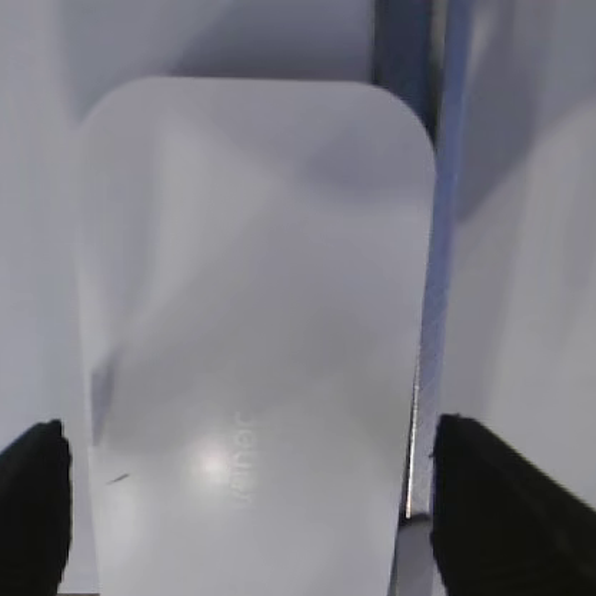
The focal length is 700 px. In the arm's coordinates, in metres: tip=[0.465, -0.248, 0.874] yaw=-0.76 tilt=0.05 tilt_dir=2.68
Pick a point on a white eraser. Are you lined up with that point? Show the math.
White eraser: pixel (252, 359)
Spot straight below the gripper: (250, 422)
Error right in the image ≈ 0.000 m
Error up in the image ≈ 0.013 m
Image right, in the arm's axes = (cos(yaw), sin(yaw)) = (cos(-0.76), sin(-0.76)) = (0.725, -0.689)
Image up, in the arm's axes = (-sin(yaw), cos(yaw)) = (0.689, 0.725)
Move = error right × image right + error up × image up = 0.000 × (0.725, -0.689) + 0.013 × (0.689, 0.725) = (0.009, 0.009) m
Target = tip + move = (0.465, -0.248) + (0.009, 0.009) = (0.474, -0.239) m
Length of the move = √(0.009² + 0.009²) = 0.013 m
Lined up (within 0.02 m)? 0.013 < 0.02, so yes
